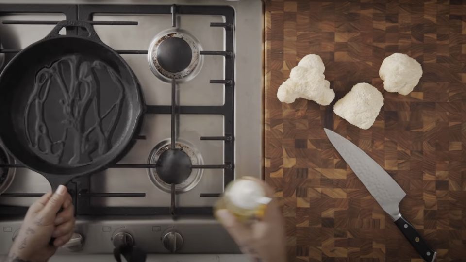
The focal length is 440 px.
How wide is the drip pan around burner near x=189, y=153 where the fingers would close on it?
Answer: Approx. 111 mm.
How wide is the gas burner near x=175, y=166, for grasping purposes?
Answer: Approx. 109 mm.
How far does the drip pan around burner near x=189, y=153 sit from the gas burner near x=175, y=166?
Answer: Approx. 42 mm.
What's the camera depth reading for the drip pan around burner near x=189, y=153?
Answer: Approx. 870 mm.
